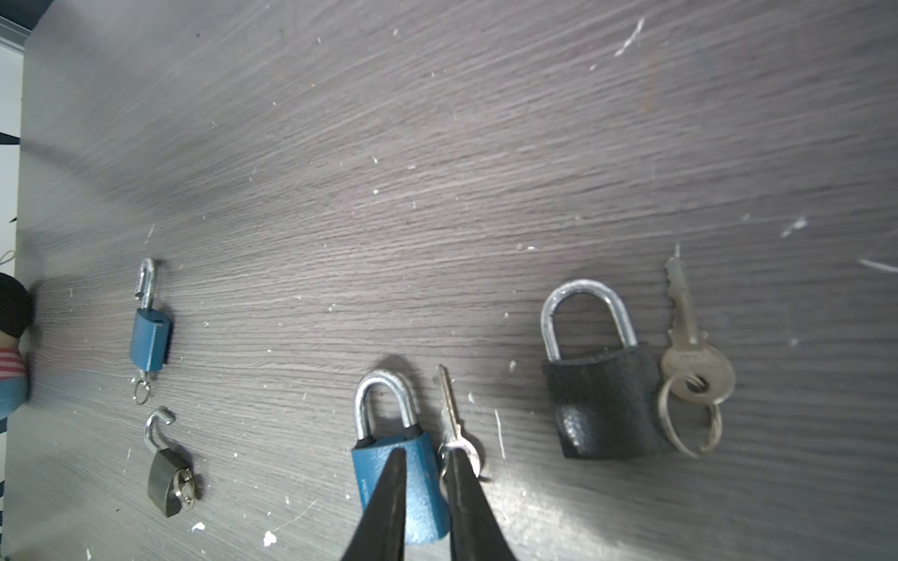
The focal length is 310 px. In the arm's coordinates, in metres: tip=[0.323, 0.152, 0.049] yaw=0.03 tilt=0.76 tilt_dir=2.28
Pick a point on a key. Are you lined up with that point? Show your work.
Key: pixel (450, 413)
Where the gripper would land if it went straight down: (470, 427)
Error right in the picture ≈ -0.009 m
Error up in the picture ≈ 0.004 m
Picture right, in the arm's axes = (cos(yaw), sin(yaw)) = (cos(0.03), sin(0.03)) = (1.000, 0.030)
Picture up, in the arm's axes = (-sin(yaw), cos(yaw)) = (-0.030, 1.000)
Move = error right × picture right + error up × picture up = -0.009 × (1.000, 0.030) + 0.004 × (-0.030, 1.000) = (-0.009, 0.004) m
Goal = tip + move = (0.323, 0.152) + (-0.009, 0.004) = (0.314, 0.156) m
Distance to move = √((-0.009)² + 0.004²) = 0.010 m
Lined up (within 0.02 m)? 0.010 < 0.02, so yes
